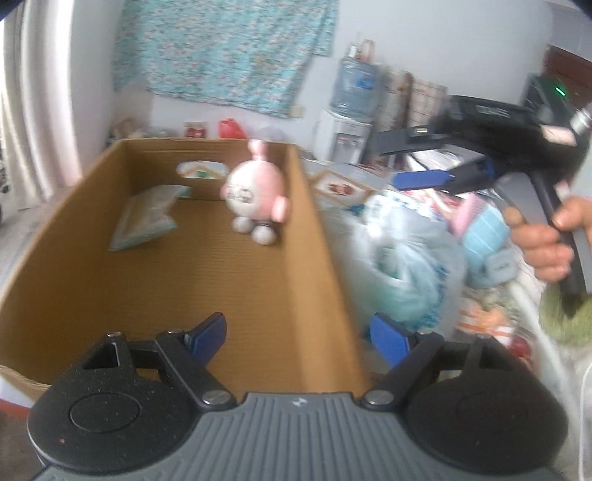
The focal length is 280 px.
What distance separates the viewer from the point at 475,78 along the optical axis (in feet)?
5.314

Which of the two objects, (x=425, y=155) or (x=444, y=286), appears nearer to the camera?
(x=444, y=286)

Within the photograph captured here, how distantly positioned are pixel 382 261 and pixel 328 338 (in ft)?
0.336

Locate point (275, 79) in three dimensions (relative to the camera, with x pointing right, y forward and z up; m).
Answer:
(-0.152, 1.595, 1.147)

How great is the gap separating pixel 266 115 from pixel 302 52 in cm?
51.8

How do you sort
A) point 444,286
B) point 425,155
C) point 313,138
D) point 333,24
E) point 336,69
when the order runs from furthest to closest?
point 313,138 → point 336,69 → point 333,24 → point 425,155 → point 444,286

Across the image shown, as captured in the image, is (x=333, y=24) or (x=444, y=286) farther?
(x=333, y=24)

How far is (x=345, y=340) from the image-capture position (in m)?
0.181

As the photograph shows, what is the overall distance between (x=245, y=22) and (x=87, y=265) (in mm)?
1795

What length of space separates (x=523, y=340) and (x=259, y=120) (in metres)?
1.915

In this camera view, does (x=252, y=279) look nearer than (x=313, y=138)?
Yes

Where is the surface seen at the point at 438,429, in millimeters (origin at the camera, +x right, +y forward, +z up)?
(30, 45, -38)

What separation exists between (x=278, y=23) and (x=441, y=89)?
1.204 m

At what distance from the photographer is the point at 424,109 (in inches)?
65.27

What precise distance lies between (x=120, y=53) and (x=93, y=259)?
6.119 ft

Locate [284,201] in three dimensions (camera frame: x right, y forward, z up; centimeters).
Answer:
(-1.9, 37.3, 6.8)

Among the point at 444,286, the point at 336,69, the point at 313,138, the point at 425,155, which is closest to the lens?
the point at 444,286

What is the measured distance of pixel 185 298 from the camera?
12.21 inches

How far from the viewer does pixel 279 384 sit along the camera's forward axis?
0.254 metres

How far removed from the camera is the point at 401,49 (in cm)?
148.7

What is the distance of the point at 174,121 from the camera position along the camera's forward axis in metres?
1.672

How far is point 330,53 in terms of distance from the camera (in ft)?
4.933

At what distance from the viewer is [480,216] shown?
1.388 feet
